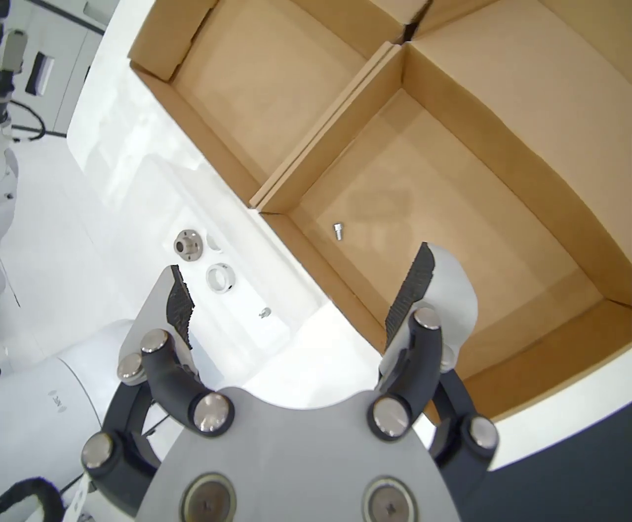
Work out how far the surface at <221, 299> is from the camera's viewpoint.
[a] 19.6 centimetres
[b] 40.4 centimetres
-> [b] 40.4 centimetres
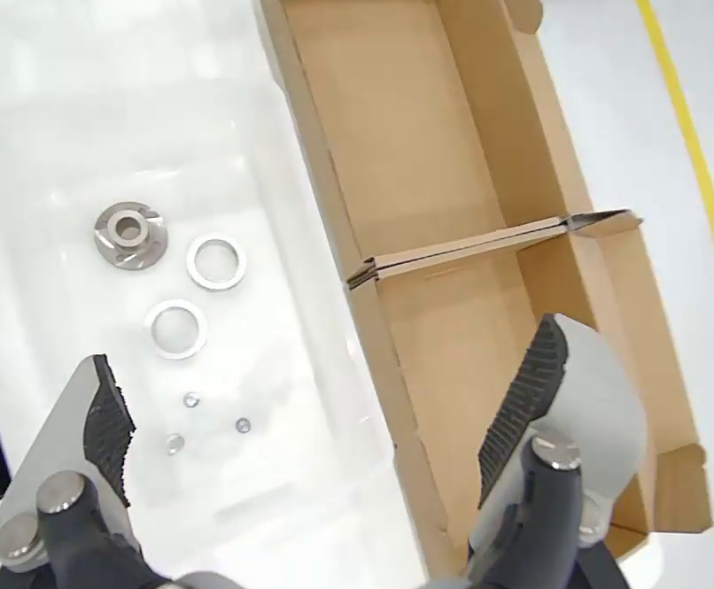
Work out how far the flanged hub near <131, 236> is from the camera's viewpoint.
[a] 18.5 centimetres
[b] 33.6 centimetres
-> [b] 33.6 centimetres
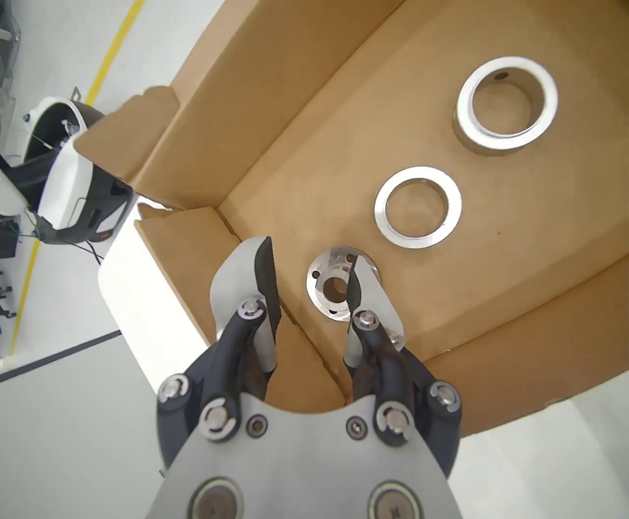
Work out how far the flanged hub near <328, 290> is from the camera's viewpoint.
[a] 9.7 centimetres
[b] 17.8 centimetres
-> [b] 17.8 centimetres
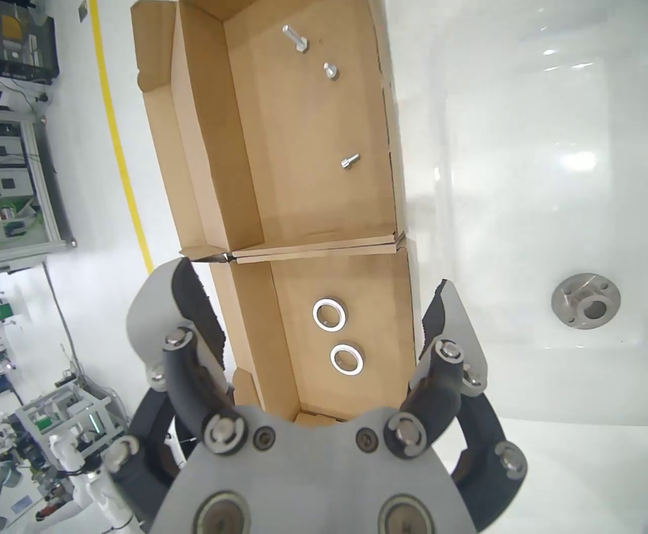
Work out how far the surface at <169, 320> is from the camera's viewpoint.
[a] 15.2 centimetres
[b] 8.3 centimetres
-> [b] 8.3 centimetres
